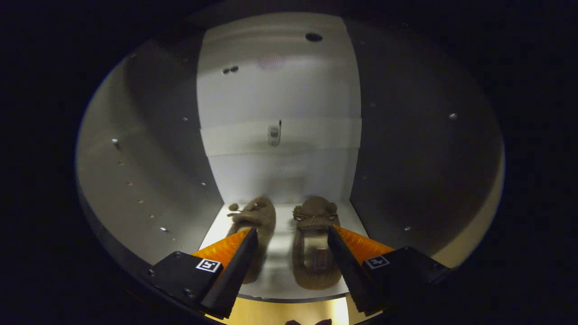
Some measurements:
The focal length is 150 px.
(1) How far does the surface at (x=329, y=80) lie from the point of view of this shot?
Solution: 22.5 cm
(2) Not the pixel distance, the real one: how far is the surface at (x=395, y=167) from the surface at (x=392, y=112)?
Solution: 9.0 cm
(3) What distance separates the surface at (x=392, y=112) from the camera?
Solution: 16.0 cm
